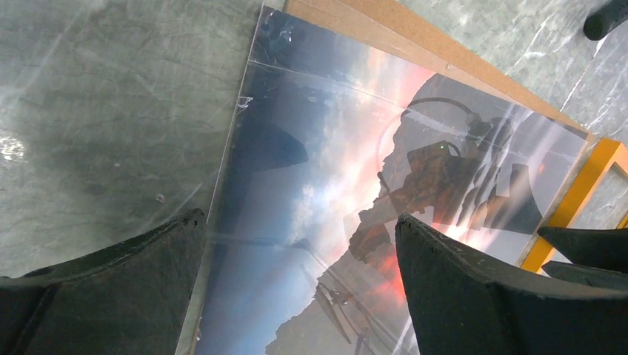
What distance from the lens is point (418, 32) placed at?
0.173 meters

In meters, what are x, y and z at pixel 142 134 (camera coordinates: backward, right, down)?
(-0.123, -0.066, -0.018)

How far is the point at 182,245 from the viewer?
0.122 meters

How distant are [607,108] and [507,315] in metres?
0.438

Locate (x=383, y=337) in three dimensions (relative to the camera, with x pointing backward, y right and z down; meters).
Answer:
(-0.297, 0.066, 0.148)

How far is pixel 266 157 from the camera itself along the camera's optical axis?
15.4 centimetres

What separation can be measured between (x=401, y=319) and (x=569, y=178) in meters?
0.282

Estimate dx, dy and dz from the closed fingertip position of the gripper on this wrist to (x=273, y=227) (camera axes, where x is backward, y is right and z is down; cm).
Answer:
(-2.4, -1.5, 0.9)

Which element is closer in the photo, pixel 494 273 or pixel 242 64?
pixel 494 273

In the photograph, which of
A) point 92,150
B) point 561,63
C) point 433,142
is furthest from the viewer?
point 561,63

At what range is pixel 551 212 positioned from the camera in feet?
1.339

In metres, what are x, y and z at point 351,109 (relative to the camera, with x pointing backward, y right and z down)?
(-0.168, 0.020, -0.037)

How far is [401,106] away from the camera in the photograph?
18.6 cm

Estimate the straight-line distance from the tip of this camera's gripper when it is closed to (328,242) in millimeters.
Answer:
58

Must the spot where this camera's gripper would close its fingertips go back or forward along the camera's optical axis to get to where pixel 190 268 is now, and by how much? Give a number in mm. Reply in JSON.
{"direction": "back", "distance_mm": 19}

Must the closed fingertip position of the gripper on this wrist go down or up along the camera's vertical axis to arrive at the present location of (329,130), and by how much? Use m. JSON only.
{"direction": "up", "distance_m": 0.043}

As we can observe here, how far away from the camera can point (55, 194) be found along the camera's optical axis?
117 mm

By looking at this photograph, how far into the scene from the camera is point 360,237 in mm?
215

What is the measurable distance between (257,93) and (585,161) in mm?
447

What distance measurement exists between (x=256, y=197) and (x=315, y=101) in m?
0.056

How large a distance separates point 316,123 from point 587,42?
279mm

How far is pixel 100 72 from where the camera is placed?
4.27 inches

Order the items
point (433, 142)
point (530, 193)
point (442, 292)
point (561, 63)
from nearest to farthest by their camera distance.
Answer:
1. point (442, 292)
2. point (433, 142)
3. point (561, 63)
4. point (530, 193)

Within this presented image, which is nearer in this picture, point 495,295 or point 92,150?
point 495,295

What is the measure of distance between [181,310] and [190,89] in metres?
0.086

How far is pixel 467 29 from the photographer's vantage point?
0.192 meters

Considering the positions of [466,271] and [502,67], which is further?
[502,67]
